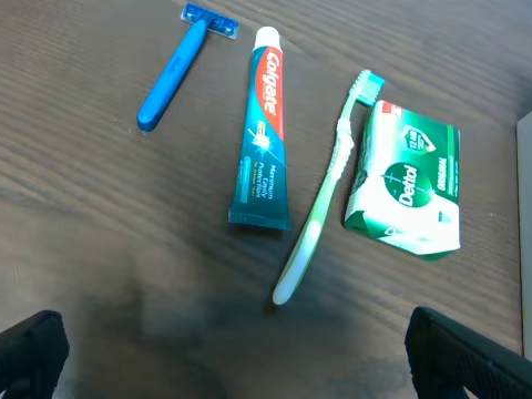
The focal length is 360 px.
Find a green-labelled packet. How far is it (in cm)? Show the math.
Position in the image: (403, 203)
Edge pixels: (358, 168), (457, 192)
Span in pixels = sqrt((457 - 358)^2 + (192 - 168)^2) = 102 px
Actual span ≈ 5.4 cm
Distance = focal length * actual span / span in pixels = 360 * 5.4 / 102 = 19.1 cm
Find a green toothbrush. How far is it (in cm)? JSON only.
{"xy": [369, 83], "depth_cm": 25.4}
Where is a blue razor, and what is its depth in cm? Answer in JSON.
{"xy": [206, 20], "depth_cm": 25.6}
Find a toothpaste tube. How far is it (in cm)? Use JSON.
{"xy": [261, 203], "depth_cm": 19.5}
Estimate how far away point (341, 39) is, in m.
0.286
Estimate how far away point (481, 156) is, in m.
0.251
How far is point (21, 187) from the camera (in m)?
0.187
